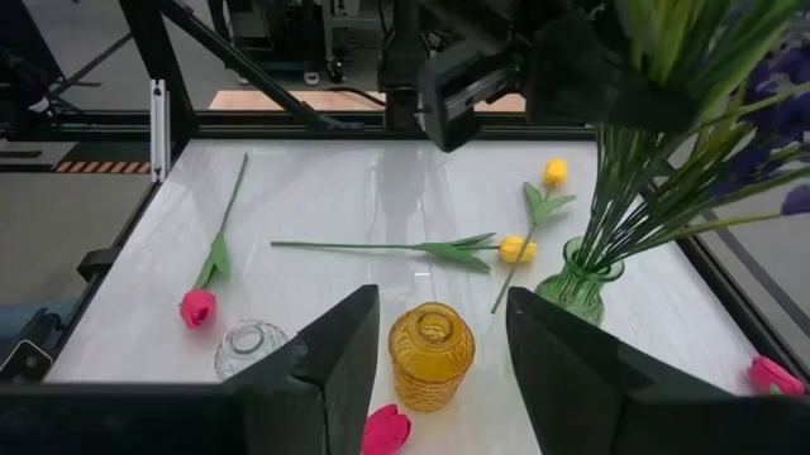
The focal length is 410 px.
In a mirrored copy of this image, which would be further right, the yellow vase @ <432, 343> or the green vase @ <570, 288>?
the yellow vase

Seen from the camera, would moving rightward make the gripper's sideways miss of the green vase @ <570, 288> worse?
no

